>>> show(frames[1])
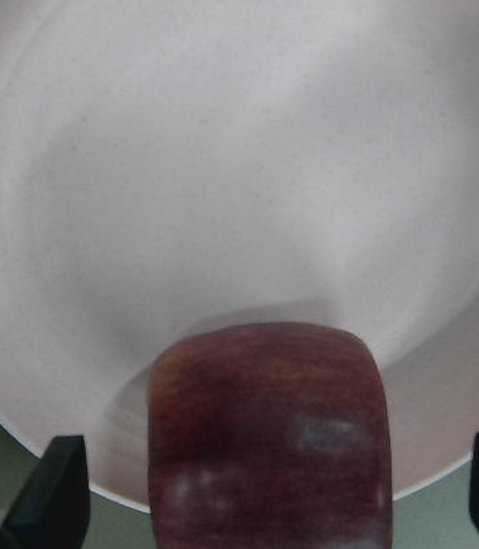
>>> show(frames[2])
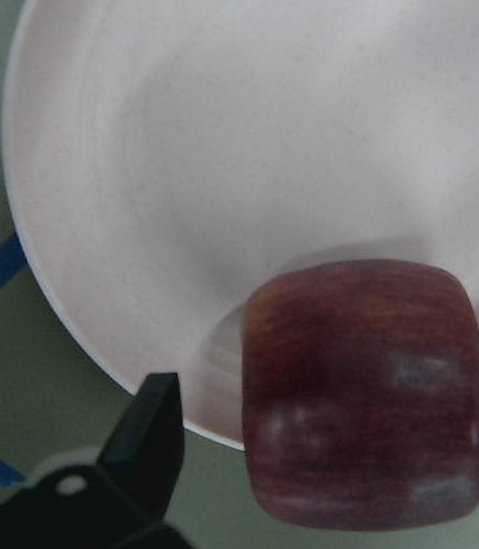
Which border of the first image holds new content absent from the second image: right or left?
Right.
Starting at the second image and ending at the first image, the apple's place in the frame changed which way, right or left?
Left.
